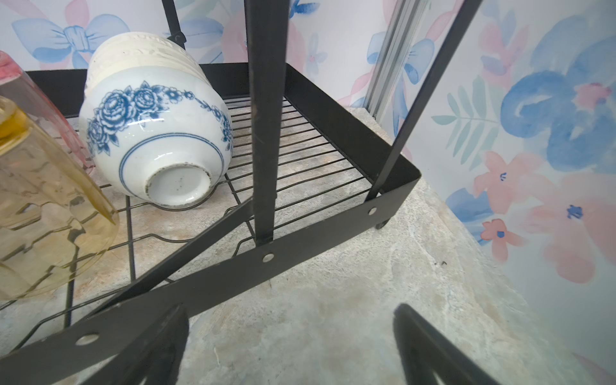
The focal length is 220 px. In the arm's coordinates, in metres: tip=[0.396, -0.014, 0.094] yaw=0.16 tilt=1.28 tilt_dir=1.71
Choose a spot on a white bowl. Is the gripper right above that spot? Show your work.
White bowl: pixel (155, 119)
Going straight down, the gripper lands at: (277, 360)
Offset right in the image ≈ -0.093 m
Offset up in the image ≈ 0.103 m
Image right, in the arm's axes = (cos(yaw), sin(yaw)) = (cos(0.16), sin(0.16)) = (0.987, 0.159)
Image up, in the arm's axes = (-sin(yaw), cos(yaw)) = (-0.159, 0.987)
Move = offset right * image right + offset up * image up = -0.093 * (0.987, 0.159) + 0.103 * (-0.159, 0.987) = (-0.108, 0.087) m
New position = tip + move = (0.396, -0.014) + (-0.108, 0.087) = (0.288, 0.073) m
Distance to move = sqrt((-0.108)^2 + 0.087^2) = 0.139 m
Lined up (within 0.02 m)? 0.139 >= 0.02, so no
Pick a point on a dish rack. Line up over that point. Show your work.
Dish rack: pixel (321, 145)
Going straight down, the gripper lands at: (277, 360)
Offset right in the image ≈ 0.055 m
Offset up in the image ≈ 0.249 m
Image right, in the arm's axes = (cos(yaw), sin(yaw)) = (cos(0.16), sin(0.16)) = (0.987, 0.159)
Image up, in the arm's axes = (-sin(yaw), cos(yaw)) = (-0.159, 0.987)
Move = offset right * image right + offset up * image up = 0.055 * (0.987, 0.159) + 0.249 * (-0.159, 0.987) = (0.015, 0.255) m
New position = tip + move = (0.396, -0.014) + (0.015, 0.255) = (0.411, 0.241) m
Distance to move = sqrt(0.015^2 + 0.255^2) = 0.255 m
Lined up before moving (within 0.02 m)? 0.255 >= 0.02, so no
